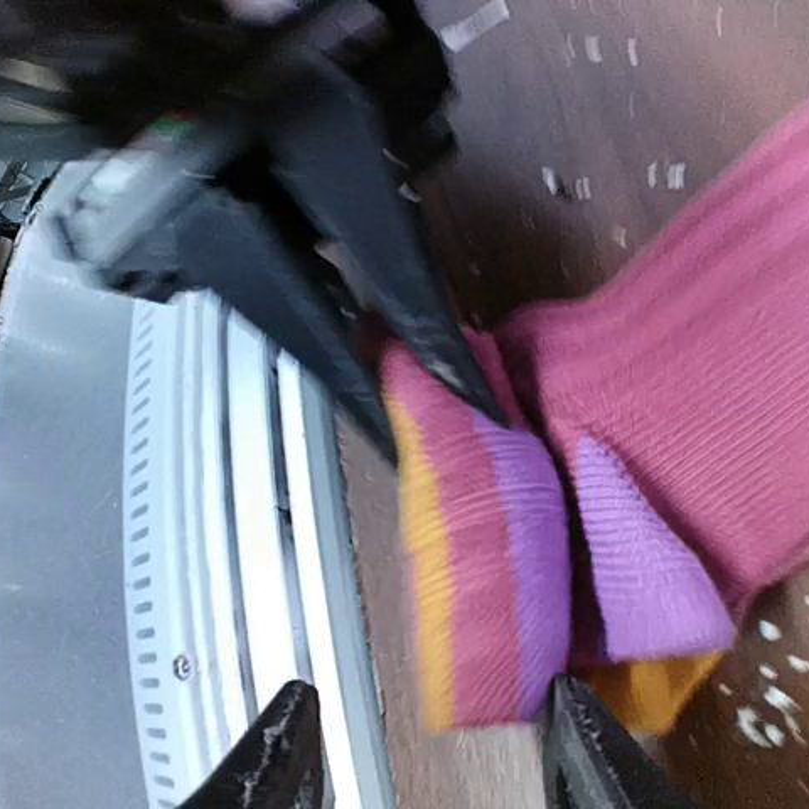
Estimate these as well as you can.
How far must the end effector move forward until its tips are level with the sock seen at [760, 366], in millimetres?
36
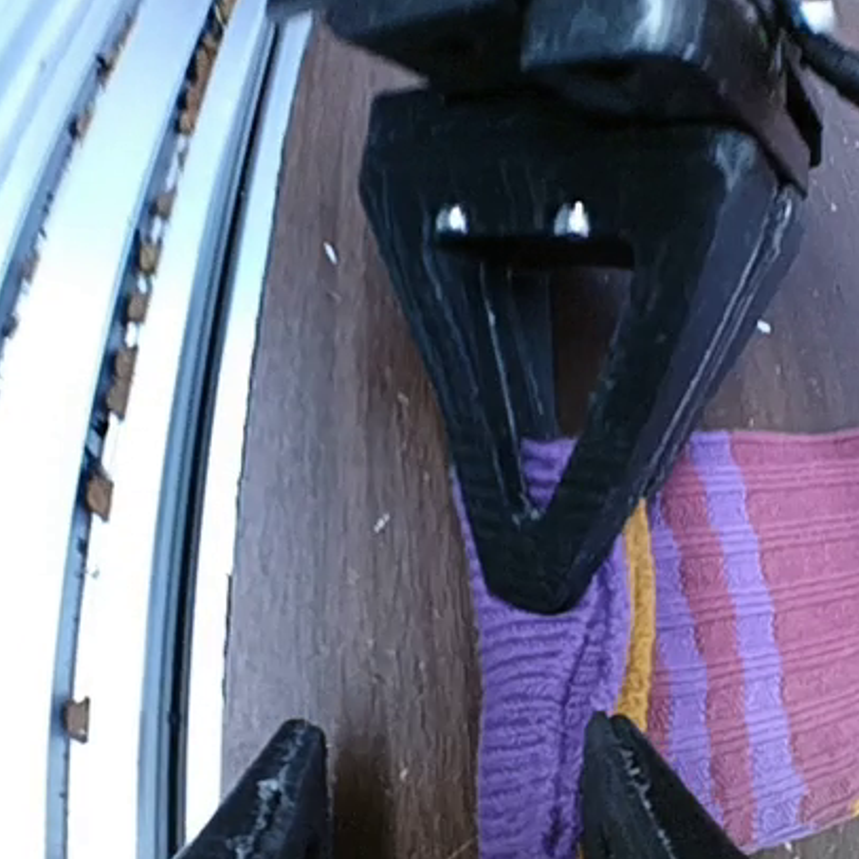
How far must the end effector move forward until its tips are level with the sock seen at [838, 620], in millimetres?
34
